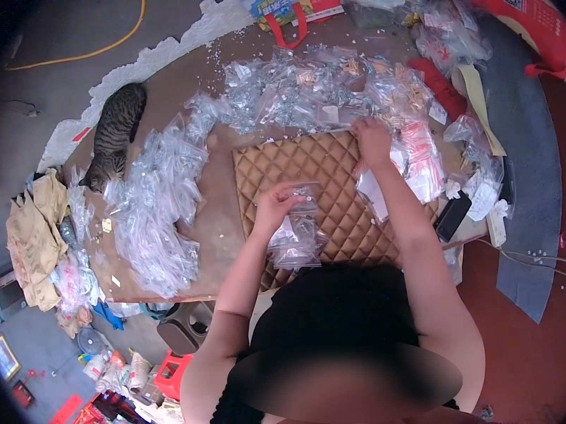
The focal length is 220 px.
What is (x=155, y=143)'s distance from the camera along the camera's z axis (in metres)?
0.607

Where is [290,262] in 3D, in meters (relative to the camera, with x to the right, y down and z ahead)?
(0.019, 0.131, 0.556)

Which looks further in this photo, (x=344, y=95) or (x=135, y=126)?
(x=135, y=126)

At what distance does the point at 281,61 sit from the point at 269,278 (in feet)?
2.088

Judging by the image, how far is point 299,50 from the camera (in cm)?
51.1

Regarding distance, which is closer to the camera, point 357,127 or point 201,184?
point 357,127

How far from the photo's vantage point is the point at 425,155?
480mm

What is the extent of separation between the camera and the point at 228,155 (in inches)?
23.21

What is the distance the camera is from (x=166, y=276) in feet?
2.080

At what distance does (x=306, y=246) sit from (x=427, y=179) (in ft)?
1.257

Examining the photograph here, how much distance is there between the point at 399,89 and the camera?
0.465m

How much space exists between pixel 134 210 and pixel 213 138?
1.326 ft

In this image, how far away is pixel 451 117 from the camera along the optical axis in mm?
461

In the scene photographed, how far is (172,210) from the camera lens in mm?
581

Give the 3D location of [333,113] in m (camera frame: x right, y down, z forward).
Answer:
(0.129, -0.257, 0.516)

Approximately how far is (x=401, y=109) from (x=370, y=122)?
5.66 inches

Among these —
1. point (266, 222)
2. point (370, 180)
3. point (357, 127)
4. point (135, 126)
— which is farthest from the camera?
point (135, 126)

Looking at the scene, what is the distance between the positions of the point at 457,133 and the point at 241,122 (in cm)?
61.5

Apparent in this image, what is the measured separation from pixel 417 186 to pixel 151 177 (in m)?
0.804

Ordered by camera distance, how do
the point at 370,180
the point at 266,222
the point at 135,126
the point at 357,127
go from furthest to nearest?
the point at 135,126, the point at 370,180, the point at 357,127, the point at 266,222

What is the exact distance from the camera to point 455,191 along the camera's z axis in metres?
0.483

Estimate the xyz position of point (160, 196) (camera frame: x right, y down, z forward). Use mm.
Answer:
(-388, -51, 609)
